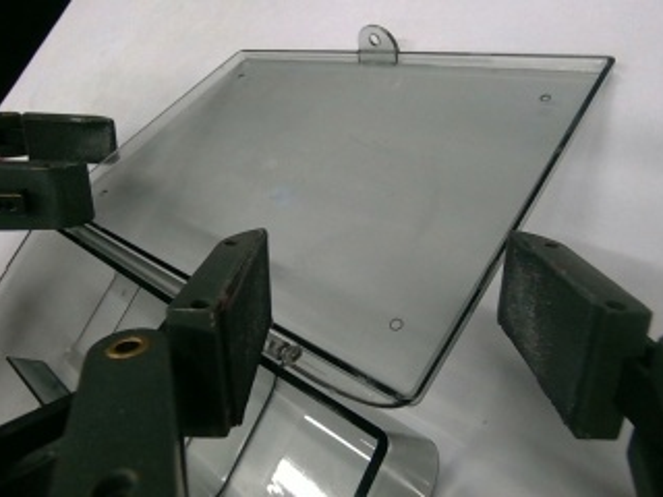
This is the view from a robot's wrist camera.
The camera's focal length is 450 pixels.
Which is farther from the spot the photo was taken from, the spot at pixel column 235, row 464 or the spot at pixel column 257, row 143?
The spot at pixel column 257, row 143
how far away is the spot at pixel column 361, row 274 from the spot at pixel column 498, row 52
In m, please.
Around 0.095 m
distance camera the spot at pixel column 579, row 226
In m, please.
Around 0.123 m
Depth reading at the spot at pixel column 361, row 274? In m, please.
Around 0.154 m
